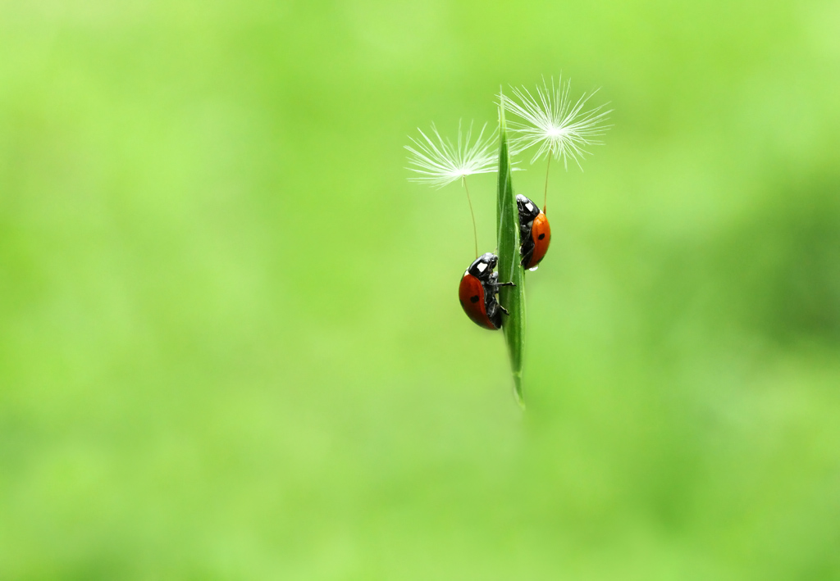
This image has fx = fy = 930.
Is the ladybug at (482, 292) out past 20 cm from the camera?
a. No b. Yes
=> a.
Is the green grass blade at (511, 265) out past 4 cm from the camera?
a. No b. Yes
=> b.
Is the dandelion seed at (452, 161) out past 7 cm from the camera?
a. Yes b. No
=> a.
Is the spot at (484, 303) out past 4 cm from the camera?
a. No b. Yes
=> b.
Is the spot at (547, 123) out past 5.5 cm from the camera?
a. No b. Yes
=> b.
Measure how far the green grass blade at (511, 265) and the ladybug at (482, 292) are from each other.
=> 11 mm
